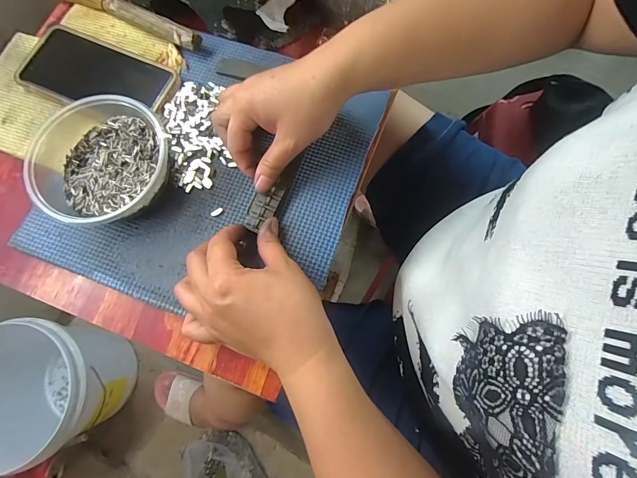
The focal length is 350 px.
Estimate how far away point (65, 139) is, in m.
0.284
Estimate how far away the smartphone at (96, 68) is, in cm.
35.0
